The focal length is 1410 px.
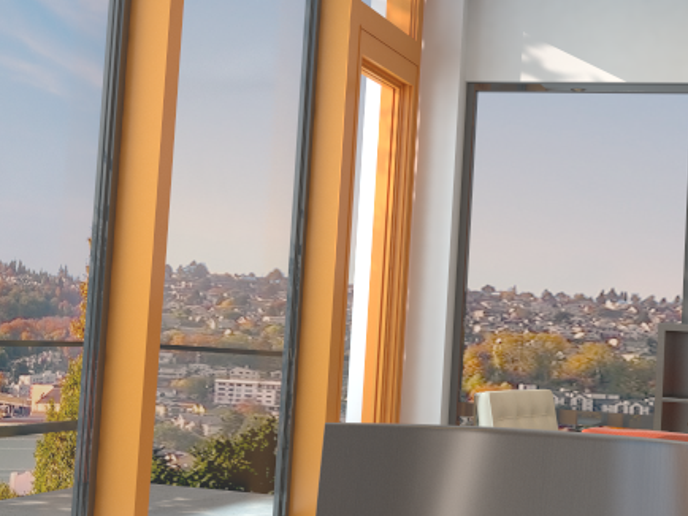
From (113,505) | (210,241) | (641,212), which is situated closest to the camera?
(113,505)

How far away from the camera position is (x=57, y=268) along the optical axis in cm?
506

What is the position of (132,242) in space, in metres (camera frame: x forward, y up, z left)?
(5.33, 0.06, 0.79)

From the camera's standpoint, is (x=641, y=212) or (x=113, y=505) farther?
(x=641, y=212)

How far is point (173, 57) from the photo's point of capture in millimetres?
5392

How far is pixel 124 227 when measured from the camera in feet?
17.6

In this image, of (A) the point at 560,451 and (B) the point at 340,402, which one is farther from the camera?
(B) the point at 340,402

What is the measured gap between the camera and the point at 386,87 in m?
8.12

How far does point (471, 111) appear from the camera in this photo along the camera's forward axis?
8.50m

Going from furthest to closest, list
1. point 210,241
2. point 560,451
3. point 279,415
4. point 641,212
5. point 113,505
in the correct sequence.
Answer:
point 641,212 → point 279,415 → point 210,241 → point 113,505 → point 560,451

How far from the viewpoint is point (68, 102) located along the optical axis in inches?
200

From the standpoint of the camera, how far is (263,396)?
22.5 ft

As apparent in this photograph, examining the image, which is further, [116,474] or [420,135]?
[420,135]

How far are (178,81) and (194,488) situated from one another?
1829mm

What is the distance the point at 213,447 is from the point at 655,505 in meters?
5.09

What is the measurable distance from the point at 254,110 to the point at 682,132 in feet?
9.23

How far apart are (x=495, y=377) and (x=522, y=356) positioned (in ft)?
0.68

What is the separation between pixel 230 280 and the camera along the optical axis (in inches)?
253

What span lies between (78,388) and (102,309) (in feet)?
1.00

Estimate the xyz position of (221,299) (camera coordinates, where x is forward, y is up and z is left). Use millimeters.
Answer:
(6349, -187, 545)

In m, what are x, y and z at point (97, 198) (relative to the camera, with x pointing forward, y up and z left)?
(5.30, 0.22, 0.91)

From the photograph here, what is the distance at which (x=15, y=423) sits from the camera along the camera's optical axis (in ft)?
15.9

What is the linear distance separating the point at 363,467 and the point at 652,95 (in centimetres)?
709
